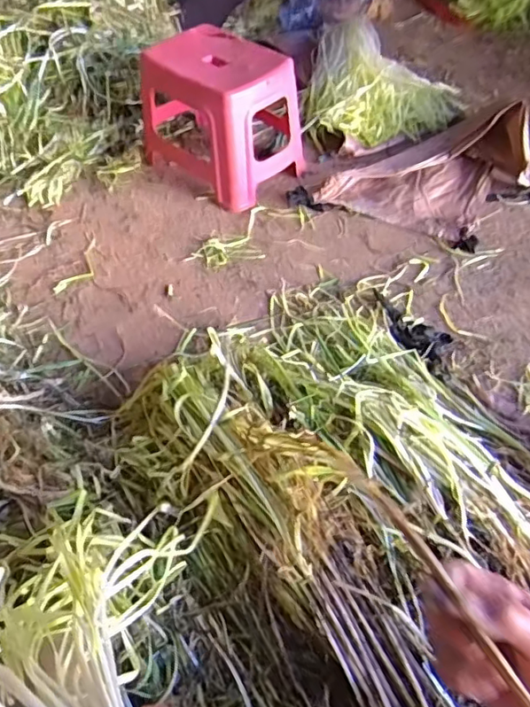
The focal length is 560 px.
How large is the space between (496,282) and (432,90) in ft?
2.005

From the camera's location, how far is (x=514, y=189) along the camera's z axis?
4.191 ft

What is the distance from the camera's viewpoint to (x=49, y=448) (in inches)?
32.59

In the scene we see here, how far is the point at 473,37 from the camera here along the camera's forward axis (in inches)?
67.46

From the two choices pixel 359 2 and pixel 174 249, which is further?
pixel 359 2

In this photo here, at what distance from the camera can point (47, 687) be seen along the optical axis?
431mm

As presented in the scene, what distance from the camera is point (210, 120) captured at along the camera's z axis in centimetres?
114.2

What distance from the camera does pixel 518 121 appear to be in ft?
3.943

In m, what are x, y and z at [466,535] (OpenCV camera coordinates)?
(0.232, 0.210, 0.644)

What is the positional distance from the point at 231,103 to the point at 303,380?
0.624 m

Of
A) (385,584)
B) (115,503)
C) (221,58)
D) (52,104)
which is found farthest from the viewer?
(52,104)

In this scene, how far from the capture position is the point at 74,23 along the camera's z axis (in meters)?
1.341

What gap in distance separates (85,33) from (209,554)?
4.150 ft

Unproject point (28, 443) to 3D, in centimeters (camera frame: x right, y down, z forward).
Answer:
(-34.5, 13.1, 81.7)

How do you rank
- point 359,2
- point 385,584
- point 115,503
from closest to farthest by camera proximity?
point 385,584
point 115,503
point 359,2

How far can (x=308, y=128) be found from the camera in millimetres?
1422

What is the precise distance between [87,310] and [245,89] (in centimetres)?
53.5

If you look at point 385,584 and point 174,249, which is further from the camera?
point 174,249

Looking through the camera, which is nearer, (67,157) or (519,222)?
(519,222)

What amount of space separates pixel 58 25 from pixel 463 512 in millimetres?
1375

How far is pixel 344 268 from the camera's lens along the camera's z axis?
1.147m

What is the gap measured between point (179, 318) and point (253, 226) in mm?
306

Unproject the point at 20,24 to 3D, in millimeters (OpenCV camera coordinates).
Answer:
(-569, -767, 1304)
